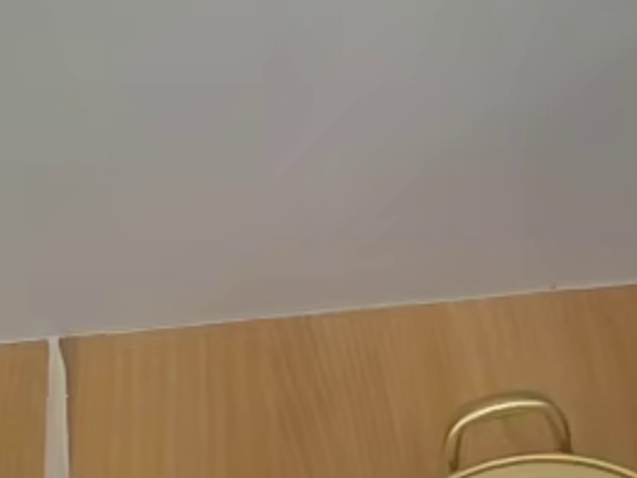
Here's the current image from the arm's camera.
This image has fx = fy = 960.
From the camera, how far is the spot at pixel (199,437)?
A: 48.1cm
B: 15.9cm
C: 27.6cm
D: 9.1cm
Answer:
A
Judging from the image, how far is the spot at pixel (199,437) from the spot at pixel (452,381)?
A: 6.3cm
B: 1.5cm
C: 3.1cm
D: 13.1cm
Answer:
D
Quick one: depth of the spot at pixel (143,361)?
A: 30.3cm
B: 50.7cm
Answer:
B
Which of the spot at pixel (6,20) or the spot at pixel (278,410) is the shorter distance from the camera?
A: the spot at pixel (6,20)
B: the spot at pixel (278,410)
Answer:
A
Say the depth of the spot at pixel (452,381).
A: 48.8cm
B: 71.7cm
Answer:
A
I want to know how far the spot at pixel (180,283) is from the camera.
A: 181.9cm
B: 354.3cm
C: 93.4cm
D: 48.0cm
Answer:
D
